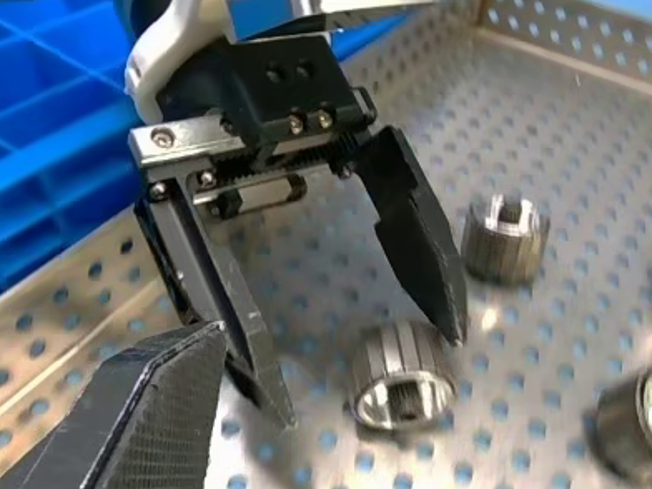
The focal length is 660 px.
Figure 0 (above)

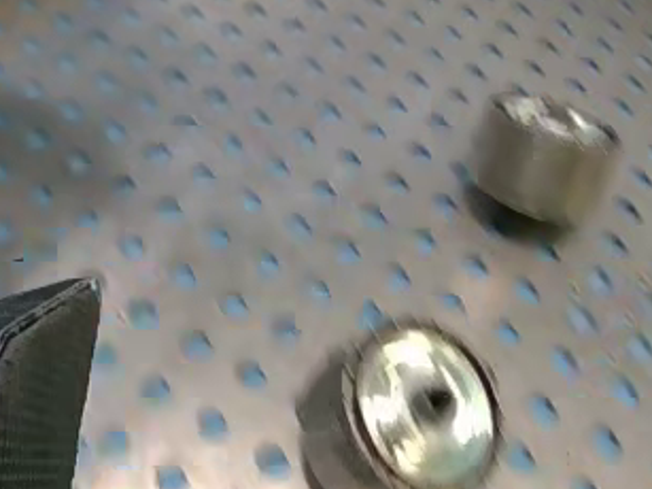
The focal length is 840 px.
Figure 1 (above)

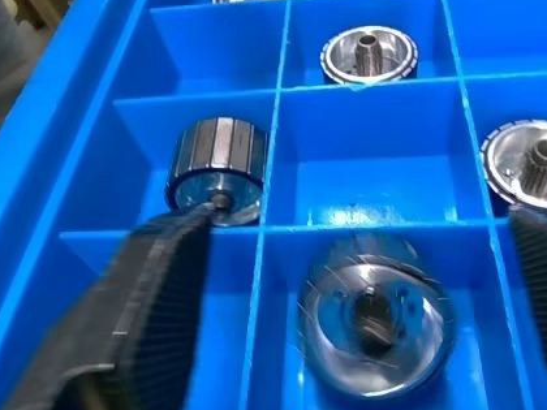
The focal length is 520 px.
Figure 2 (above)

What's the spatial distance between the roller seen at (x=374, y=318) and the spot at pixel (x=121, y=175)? 9.0 centimetres
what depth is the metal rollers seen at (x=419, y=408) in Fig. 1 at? 15.7 centimetres
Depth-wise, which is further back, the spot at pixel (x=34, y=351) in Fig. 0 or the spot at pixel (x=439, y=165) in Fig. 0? the spot at pixel (x=439, y=165) in Fig. 0
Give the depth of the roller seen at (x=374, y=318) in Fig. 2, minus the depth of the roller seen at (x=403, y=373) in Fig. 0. -10.5 centimetres
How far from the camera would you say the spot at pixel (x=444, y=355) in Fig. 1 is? 16.4 centimetres
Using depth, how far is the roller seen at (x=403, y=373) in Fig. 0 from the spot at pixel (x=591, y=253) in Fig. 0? 11.8 centimetres
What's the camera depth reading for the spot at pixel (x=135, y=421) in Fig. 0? 6.9 centimetres
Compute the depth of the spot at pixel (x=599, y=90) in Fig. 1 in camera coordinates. 26.4 centimetres
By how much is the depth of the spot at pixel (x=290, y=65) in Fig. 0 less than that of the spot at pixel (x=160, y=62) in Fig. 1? 3.8 centimetres
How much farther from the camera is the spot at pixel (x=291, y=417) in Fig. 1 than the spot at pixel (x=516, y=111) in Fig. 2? 3.0 centimetres
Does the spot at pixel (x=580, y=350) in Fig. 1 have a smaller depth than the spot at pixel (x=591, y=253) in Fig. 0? yes
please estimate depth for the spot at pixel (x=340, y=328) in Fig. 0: 24.6 centimetres
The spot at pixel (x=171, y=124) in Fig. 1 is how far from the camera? 23.2 centimetres
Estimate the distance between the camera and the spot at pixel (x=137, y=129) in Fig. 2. 16.5 centimetres
